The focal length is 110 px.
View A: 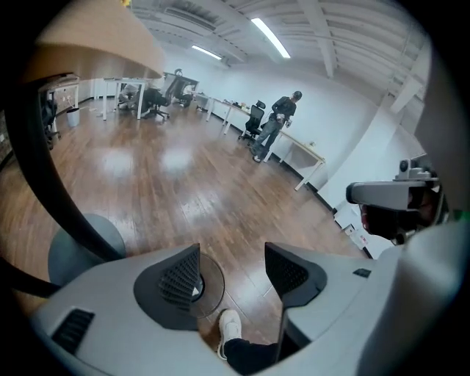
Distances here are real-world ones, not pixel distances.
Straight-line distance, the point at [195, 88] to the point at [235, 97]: 7.6 feet.
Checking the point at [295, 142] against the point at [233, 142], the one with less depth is the point at [295, 142].
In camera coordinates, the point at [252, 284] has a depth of 1.8 feet.
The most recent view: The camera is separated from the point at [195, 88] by 13.2 feet.
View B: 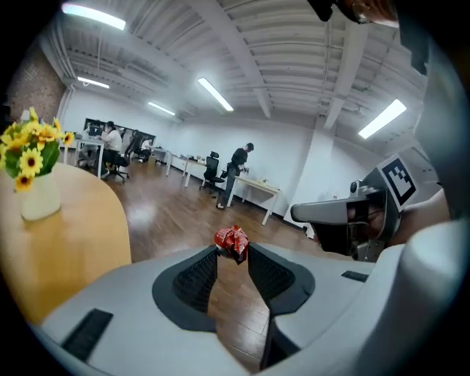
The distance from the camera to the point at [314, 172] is 7.7 feet.
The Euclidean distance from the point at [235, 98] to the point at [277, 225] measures 12.1 feet.
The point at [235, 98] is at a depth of 9.2 feet.
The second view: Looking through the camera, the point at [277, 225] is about 7.8 feet away.
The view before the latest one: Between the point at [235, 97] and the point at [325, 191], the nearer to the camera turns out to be the point at [325, 191].
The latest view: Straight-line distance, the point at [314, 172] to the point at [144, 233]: 10.8 feet.
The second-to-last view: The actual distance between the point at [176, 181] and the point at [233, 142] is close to 6.0 feet.
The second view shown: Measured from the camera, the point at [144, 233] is 3.0 feet away.
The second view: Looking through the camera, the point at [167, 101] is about 10.1 feet away.
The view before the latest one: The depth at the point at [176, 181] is 2.9 feet.
